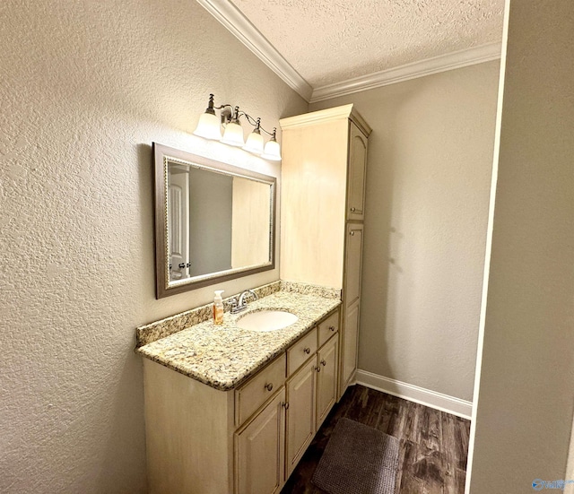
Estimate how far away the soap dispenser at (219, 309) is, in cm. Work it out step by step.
Endpoints: (218, 290), (218, 324)
True size ≈ 18.5 cm
Size in the image = 324 - 290 = 34 px
Focal length ≈ 260 px
Distance from the camera = focal length · true size / size in the image = 260 · 18.5 / 34 = 141.5 cm
